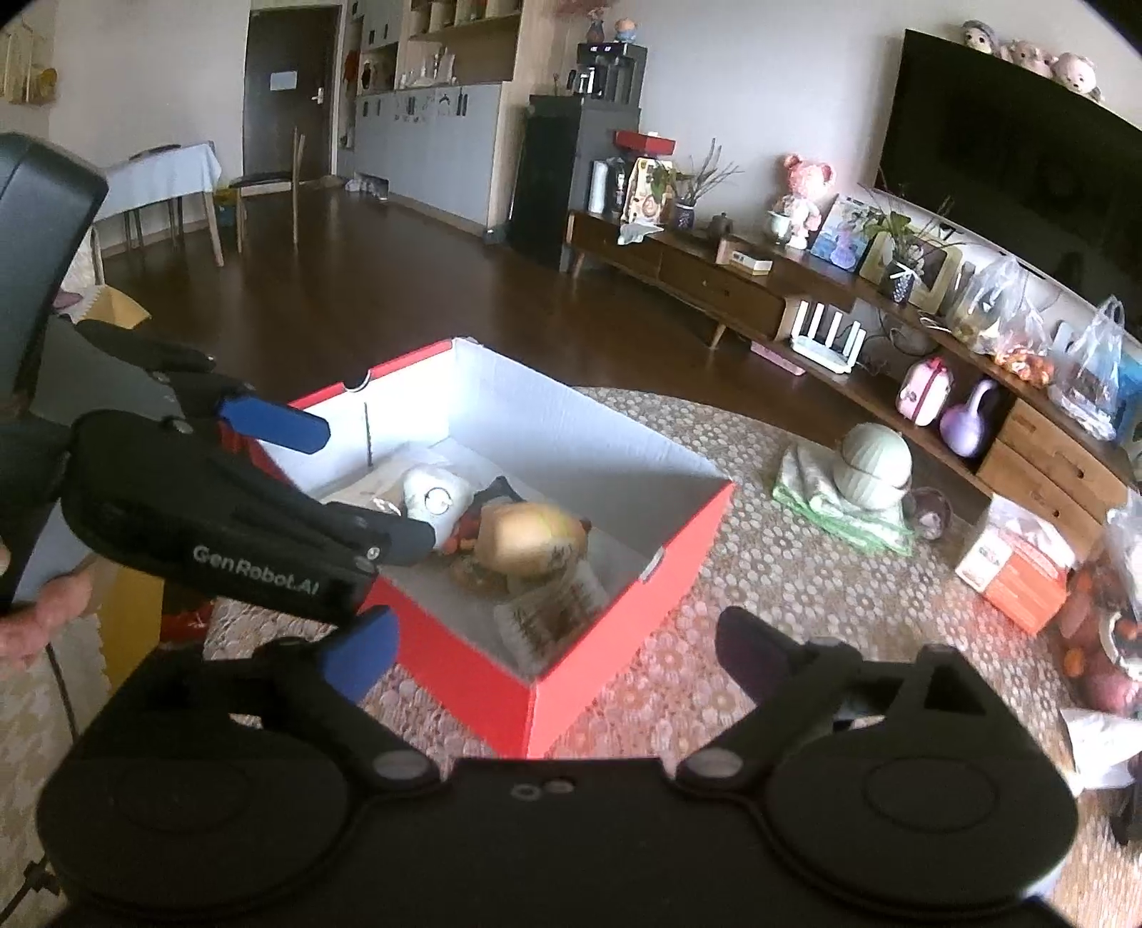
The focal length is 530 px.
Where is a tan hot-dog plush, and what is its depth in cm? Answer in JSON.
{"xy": [532, 540], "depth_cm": 32.9}
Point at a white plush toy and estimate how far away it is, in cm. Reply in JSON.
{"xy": [432, 493], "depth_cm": 36.4}
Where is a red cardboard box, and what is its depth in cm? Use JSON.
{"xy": [465, 679], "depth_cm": 25.6}
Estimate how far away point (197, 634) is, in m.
0.697
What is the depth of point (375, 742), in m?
0.060
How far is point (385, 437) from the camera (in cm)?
45.4
